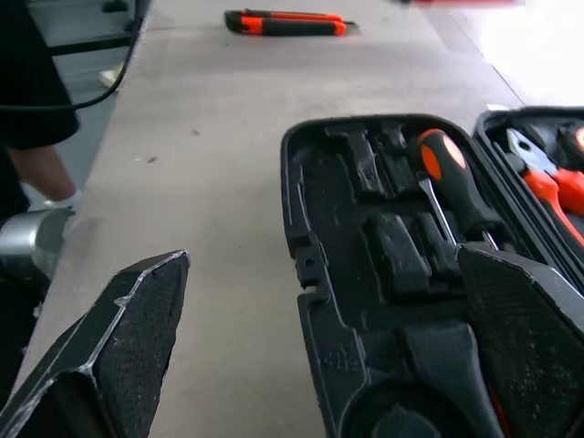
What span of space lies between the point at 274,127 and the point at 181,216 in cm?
11.1

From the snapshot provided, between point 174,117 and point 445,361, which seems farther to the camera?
point 174,117

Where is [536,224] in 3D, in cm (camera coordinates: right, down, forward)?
(14.3, 0.2, 20.4)

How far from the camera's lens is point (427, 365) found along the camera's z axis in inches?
6.49

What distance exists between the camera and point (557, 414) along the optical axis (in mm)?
62

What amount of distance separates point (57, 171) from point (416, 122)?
2.934ft

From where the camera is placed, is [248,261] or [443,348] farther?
[248,261]

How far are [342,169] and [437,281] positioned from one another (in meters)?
0.099

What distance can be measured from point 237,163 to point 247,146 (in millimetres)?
20

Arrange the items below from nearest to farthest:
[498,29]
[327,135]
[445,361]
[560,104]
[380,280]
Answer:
[445,361], [380,280], [327,135], [560,104], [498,29]

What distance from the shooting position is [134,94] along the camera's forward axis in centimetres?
32.3

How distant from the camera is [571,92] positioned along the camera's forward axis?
0.333m

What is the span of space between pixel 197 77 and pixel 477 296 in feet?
1.062

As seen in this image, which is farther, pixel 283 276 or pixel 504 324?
pixel 283 276

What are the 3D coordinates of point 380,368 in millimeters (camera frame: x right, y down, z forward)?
(43, 68, 166)

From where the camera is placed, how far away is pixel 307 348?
6.51 inches

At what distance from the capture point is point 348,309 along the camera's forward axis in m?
0.183

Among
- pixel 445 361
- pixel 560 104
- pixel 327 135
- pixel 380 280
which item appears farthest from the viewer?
pixel 560 104

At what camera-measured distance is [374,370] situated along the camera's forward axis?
0.539ft

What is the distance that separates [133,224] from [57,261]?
4.9cm

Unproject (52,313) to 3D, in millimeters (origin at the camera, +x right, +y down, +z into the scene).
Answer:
(-128, 51, 194)

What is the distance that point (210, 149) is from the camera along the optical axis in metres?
0.277

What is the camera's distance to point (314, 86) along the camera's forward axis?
0.334 metres
